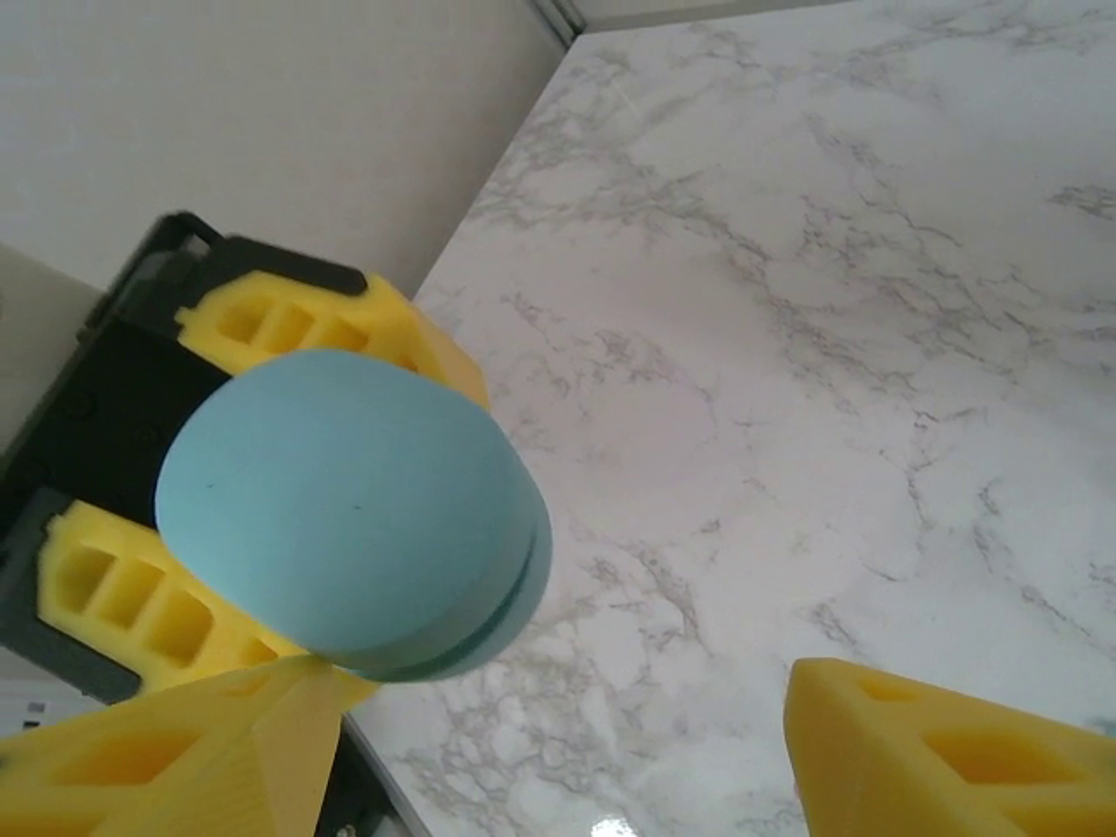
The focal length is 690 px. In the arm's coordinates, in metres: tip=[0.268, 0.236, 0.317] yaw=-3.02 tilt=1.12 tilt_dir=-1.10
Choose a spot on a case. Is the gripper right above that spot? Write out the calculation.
Case: at (339, 506)
Where the gripper would land: (955, 802)
Error right in the picture ~ -0.016 m
Error up in the picture ~ 0.019 m
Picture right, in the arm's axes = (cos(yaw), sin(yaw)) = (cos(-3.02), sin(-3.02)) = (-0.993, -0.121)
Picture up, in the arm's axes = (-sin(yaw), cos(yaw)) = (0.121, -0.993)
Move = error right * picture right + error up * picture up = -0.016 * (-0.993, -0.121) + 0.019 * (0.121, -0.993) = (0.018, -0.017) m
Goal = tip + move = (0.268, 0.236) + (0.018, -0.017) = (0.286, 0.219) m
Distance to move = sqrt(0.018**2 + (-0.017)**2) = 0.025 m
Lined up (within 0.02 m)? 0.025 >= 0.02, so no
